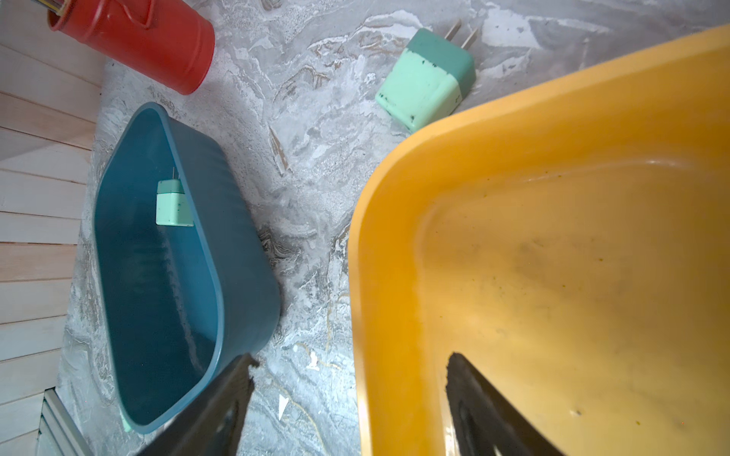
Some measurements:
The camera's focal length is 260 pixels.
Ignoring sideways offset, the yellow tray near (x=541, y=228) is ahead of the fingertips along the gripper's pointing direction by 5.8 cm.
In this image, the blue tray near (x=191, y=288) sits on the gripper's left.
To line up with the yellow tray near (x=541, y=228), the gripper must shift right.
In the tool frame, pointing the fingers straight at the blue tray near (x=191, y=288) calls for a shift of 17.9 cm left and 9.5 cm down.
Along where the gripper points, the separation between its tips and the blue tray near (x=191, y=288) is 15.7 cm.
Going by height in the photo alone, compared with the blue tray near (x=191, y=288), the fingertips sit lower.
